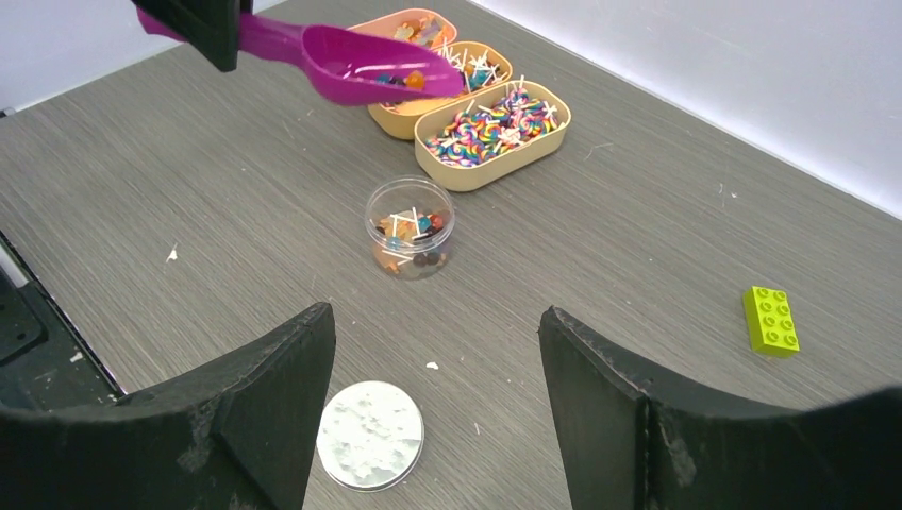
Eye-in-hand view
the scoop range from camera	34.7 cm
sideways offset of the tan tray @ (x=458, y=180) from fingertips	right by 1.9 cm
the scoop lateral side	left
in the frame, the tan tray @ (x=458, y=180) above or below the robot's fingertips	above
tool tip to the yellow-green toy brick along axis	15.5 cm
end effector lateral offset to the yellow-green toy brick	right by 31.0 cm
